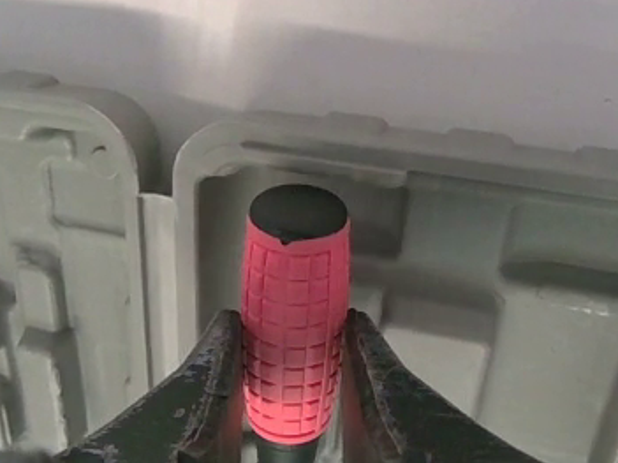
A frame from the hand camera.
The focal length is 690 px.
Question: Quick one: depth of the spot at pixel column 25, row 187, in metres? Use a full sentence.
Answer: Measured from the camera, the spot at pixel column 25, row 187 is 0.178 m away.

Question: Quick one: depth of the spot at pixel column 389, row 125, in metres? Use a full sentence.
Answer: Measured from the camera, the spot at pixel column 389, row 125 is 0.151 m away.

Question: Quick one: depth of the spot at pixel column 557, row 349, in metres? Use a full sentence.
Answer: Measured from the camera, the spot at pixel column 557, row 349 is 0.152 m away.

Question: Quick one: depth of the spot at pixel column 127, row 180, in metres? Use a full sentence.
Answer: Measured from the camera, the spot at pixel column 127, row 180 is 0.152 m away.

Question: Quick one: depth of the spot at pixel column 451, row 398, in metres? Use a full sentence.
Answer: Measured from the camera, the spot at pixel column 451, row 398 is 0.159 m away.

